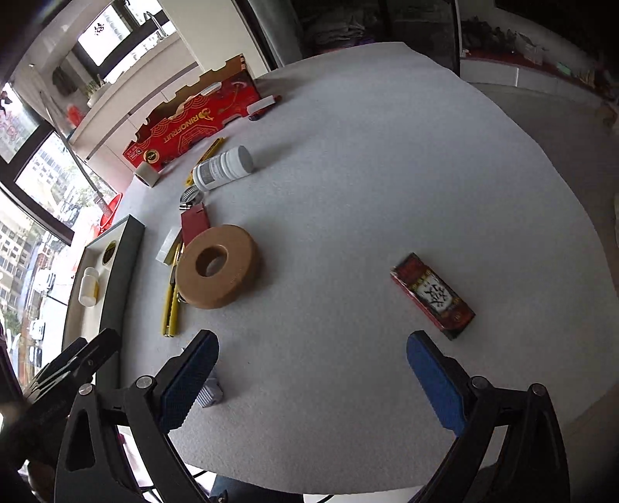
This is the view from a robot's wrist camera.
more distant: the spot at (322, 199) or the small red box seen at (432, 296): the spot at (322, 199)
distance from camera to the spot at (423, 351): 3.6 inches
Distance (the spot at (423, 351), the small red box seen at (432, 296)): 2.5 inches
the spot at (347, 302) range from camera: 6.8 inches
the spot at (233, 205) camera depth: 10.1 inches
the spot at (259, 383) depth value: 6.4 inches
the spot at (405, 395) distance from lens: 5.2 inches
the spot at (325, 88) range from camera: 13.1 inches
